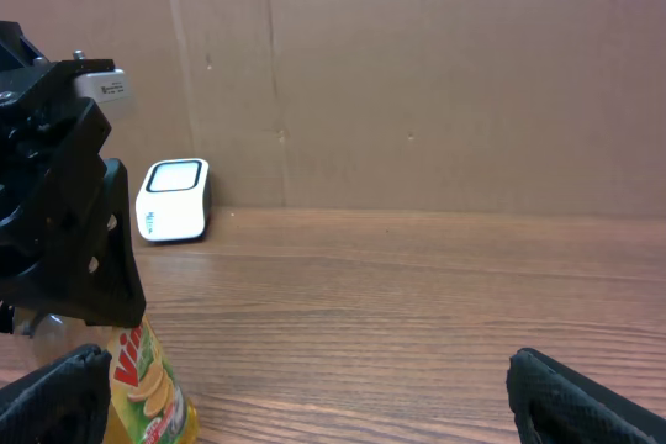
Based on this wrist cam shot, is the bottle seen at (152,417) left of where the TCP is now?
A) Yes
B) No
A)
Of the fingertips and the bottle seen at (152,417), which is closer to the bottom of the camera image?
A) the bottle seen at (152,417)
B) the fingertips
A)
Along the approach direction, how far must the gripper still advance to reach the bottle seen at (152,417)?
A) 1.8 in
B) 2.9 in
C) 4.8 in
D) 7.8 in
B)
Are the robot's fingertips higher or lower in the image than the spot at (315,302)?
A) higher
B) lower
B)
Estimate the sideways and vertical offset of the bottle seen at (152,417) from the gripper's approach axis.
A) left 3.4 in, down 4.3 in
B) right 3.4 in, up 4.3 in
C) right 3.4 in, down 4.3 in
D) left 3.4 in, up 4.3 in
A)
